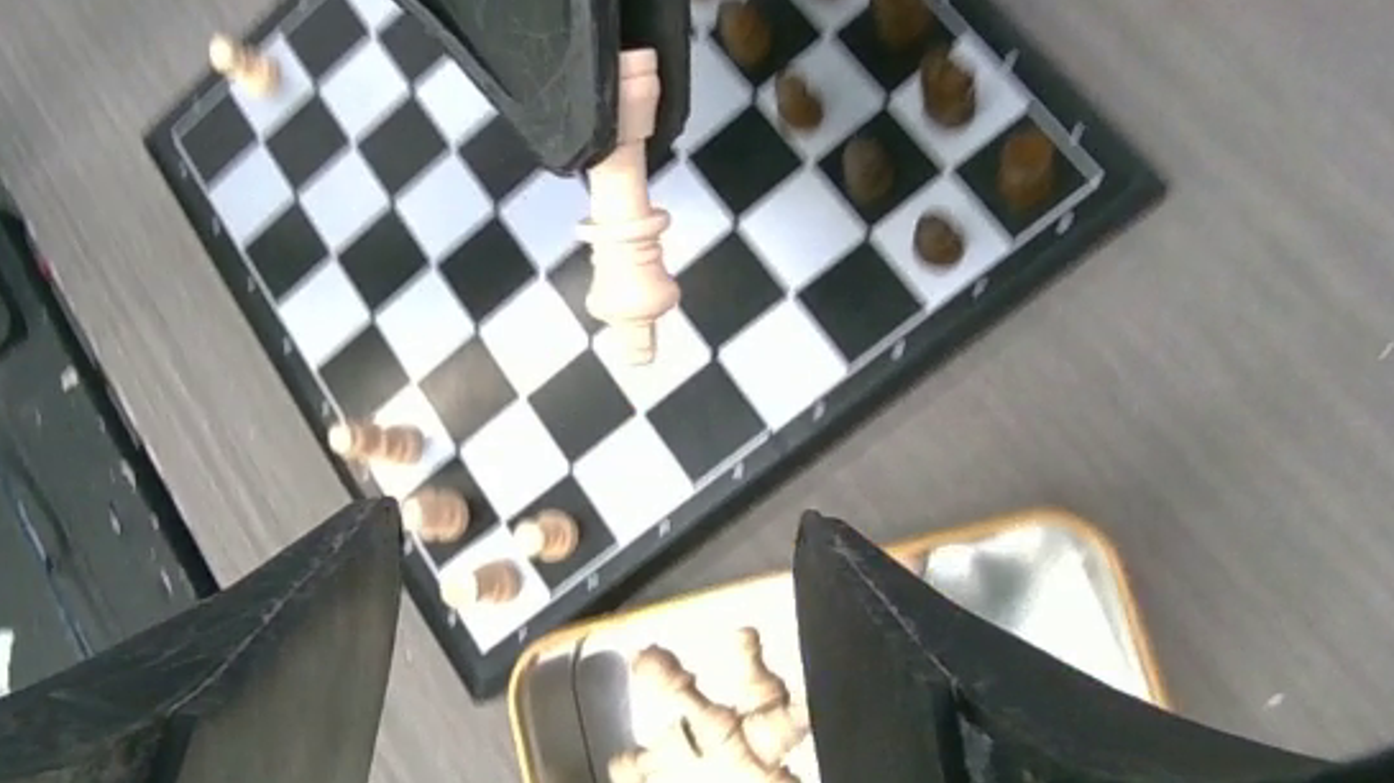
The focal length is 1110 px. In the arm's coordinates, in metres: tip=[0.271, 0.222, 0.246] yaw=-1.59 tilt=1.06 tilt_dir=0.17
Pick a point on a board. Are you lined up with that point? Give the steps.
Board: pixel (1103, 180)
Where the gripper would land if it went straight down: (830, 554)
Offset right in the picture ≈ 0.089 m
Offset up in the picture ≈ 0.114 m
Picture right, in the arm's axes = (cos(yaw), sin(yaw)) = (cos(-1.59), sin(-1.59)) = (-0.019, -1.000)
Picture up, in the arm's axes = (-sin(yaw), cos(yaw)) = (1.000, -0.019)
Move = offset right × picture right + offset up × picture up = 0.089 × (-0.019, -1.000) + 0.114 × (1.000, -0.019) = (0.112, -0.091) m
Target = tip + move = (0.271, 0.222) + (0.112, -0.091) = (0.383, 0.131) m
Distance to move = √(0.112² + (-0.091)²) = 0.144 m
Lined up (within 0.02 m)? 0.144 ≥ 0.02, so no
